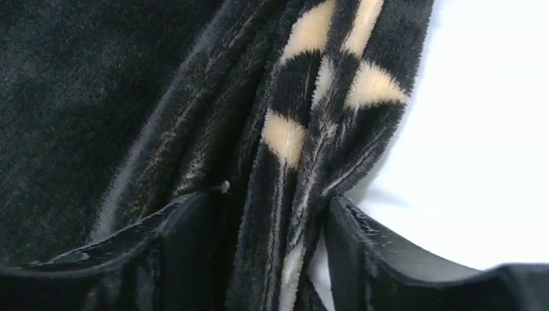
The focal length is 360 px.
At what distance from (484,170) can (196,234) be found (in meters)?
0.110

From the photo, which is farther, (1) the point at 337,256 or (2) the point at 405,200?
(2) the point at 405,200

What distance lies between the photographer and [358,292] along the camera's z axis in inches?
2.99

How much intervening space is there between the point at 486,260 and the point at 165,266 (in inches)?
4.43

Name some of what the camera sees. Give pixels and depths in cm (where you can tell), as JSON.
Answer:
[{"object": "pillow", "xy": [531, 113], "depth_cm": 14.5}, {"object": "pillowcase", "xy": [295, 113]}]

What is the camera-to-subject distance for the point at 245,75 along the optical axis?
139mm

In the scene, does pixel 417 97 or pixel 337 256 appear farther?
pixel 417 97

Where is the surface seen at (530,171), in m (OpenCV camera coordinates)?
(0.100, 0.006, 0.138)

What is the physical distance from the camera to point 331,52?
13.2cm

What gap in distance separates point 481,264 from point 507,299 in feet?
0.375

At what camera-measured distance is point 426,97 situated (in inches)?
5.72

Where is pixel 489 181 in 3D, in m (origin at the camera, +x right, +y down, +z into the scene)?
(0.083, 0.010, 0.137)

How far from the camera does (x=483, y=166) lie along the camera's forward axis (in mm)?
138

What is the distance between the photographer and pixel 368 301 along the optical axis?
2.70 inches

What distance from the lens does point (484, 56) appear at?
0.151 meters

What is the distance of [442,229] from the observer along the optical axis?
13.2cm

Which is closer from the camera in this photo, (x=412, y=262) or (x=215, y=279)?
(x=412, y=262)

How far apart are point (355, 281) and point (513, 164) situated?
0.099m
